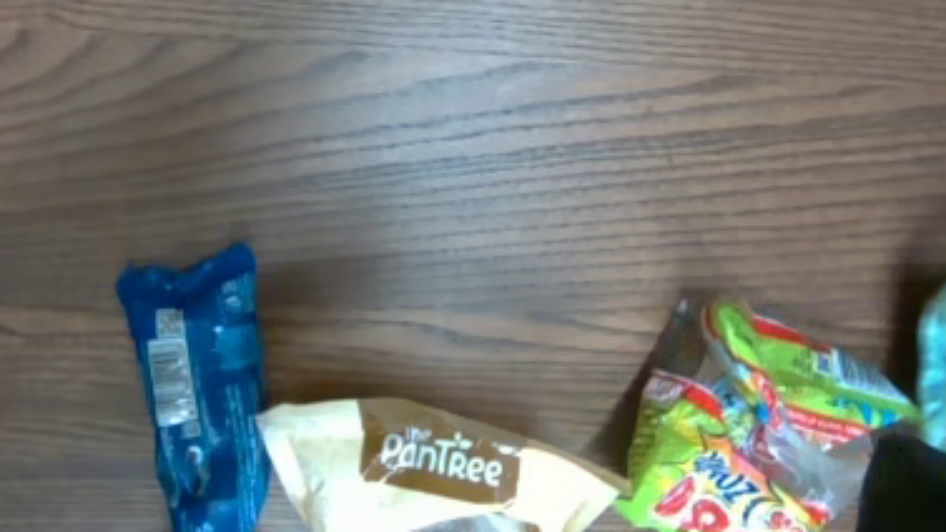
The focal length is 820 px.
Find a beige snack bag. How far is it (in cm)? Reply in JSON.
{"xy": [442, 503], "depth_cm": 34.5}
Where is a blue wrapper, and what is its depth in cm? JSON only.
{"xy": [191, 304], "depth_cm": 34.8}
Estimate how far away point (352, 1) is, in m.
0.37
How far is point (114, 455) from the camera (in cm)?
37.2
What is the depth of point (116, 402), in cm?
37.0
